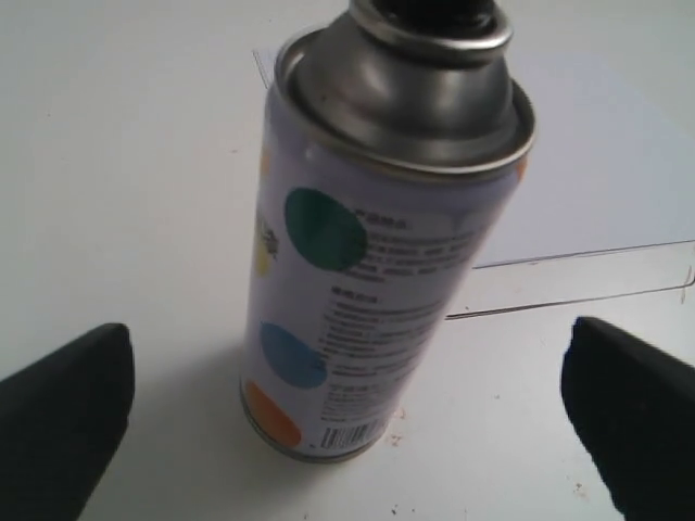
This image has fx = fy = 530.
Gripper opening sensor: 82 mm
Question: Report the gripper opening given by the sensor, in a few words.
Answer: 82 mm

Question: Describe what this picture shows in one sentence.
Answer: A pale aerosol can with colourful spots and printed text stands on a white surface between two dark gripper fingers, with a flat white object behind it.

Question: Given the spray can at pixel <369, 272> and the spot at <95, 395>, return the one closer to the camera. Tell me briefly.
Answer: The spot at <95, 395> is closest.

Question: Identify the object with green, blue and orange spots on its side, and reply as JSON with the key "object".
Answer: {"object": "aerosol can"}

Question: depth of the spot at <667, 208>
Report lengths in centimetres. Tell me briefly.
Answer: Maybe 32.8 centimeters.

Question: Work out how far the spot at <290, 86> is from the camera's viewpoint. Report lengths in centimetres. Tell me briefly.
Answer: About 10.9 centimeters from the camera.

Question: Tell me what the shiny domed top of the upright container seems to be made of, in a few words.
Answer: Silver-coloured metal

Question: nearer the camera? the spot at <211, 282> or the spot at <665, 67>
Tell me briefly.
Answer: The spot at <211, 282> is in front.

